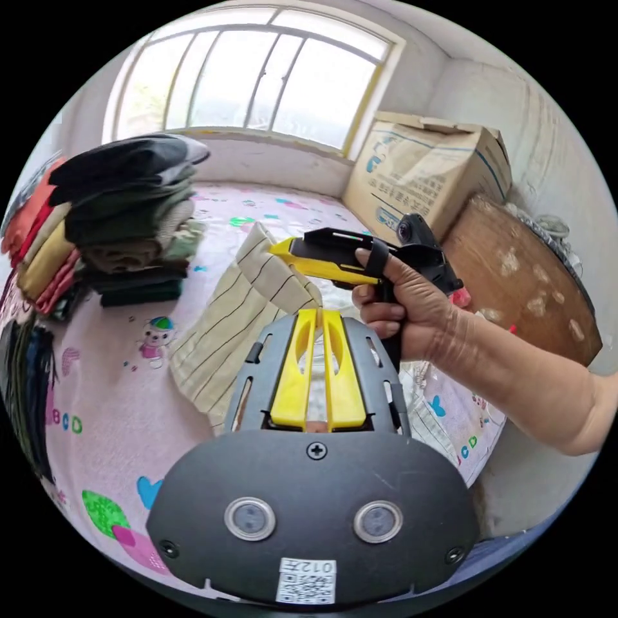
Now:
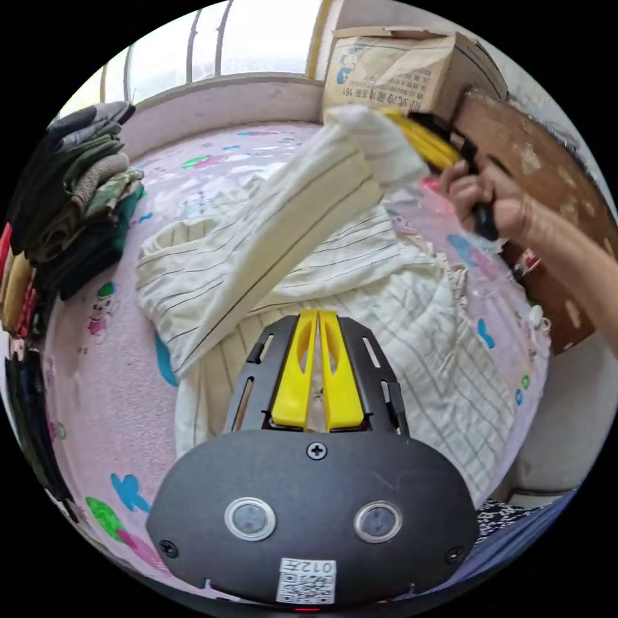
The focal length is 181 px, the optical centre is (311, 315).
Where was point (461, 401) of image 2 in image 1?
hidden
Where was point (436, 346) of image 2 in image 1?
hidden
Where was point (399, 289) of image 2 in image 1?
hidden
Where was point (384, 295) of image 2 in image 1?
hidden
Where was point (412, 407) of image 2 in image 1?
hidden
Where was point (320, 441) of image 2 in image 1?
on the gripper
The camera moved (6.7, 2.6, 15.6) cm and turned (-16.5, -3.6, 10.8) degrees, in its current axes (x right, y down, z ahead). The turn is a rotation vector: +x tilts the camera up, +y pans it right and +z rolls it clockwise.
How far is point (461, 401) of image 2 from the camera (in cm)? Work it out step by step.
Same point in image 1: hidden, so can't triangulate
Estimated depth ≈ 18.8 cm
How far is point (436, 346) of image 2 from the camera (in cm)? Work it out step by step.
Same point in image 1: hidden, so can't triangulate
Estimated depth ≈ 20.7 cm
